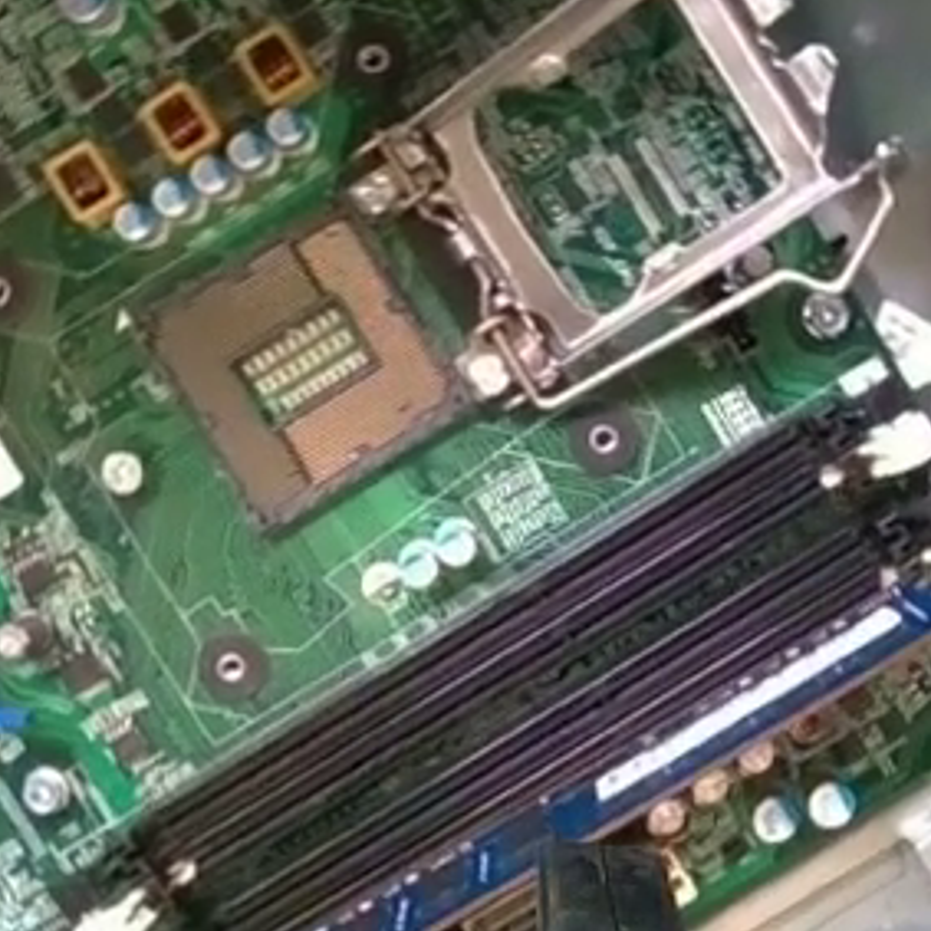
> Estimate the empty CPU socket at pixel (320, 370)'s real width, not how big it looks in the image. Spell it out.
four centimetres
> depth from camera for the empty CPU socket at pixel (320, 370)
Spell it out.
twenty-two centimetres
